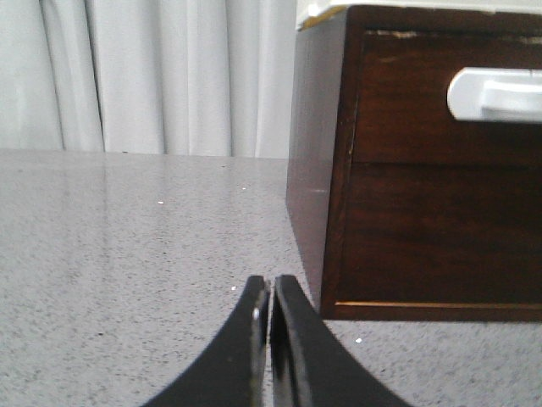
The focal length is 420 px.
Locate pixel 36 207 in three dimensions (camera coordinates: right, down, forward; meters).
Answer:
(-0.273, 0.024, 0.489)

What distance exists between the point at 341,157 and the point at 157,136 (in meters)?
0.56

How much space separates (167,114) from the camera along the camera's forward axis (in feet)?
2.51

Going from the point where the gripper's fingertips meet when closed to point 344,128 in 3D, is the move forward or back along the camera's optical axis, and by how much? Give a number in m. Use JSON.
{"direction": "forward", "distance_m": 0.148}

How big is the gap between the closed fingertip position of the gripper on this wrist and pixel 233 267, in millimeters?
260

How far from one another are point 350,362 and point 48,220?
0.46 metres

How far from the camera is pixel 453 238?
0.29m

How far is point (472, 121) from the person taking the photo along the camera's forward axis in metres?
0.27

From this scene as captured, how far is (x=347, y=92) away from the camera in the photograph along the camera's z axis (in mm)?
258

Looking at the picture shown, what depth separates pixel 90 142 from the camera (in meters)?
0.76

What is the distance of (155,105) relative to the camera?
0.75 m

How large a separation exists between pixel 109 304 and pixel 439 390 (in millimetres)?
228

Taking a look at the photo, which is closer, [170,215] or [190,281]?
[190,281]

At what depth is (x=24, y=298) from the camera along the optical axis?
0.31 meters

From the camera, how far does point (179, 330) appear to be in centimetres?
28.5

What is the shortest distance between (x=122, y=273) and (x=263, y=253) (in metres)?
0.13

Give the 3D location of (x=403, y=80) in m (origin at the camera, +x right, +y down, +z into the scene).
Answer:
(0.081, -0.065, 0.258)

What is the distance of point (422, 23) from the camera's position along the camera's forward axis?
0.820 ft

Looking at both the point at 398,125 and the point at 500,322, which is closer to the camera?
the point at 398,125

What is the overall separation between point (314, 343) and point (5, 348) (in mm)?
259

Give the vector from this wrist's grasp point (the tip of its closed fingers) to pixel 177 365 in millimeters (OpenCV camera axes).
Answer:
(-56, 74, 137)

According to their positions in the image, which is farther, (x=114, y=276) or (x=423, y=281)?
(x=114, y=276)

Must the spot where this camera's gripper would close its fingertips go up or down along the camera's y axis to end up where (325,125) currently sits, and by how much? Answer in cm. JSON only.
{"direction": "up", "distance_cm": 7.6}

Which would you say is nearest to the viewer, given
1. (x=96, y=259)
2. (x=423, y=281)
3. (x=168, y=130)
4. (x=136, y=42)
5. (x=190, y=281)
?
(x=423, y=281)

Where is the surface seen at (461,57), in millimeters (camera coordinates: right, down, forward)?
(115, -78, 255)

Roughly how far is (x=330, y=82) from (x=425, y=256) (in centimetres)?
13.7

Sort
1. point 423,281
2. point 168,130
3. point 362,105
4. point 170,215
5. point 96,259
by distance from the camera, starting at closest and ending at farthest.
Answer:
point 362,105 < point 423,281 < point 96,259 < point 170,215 < point 168,130
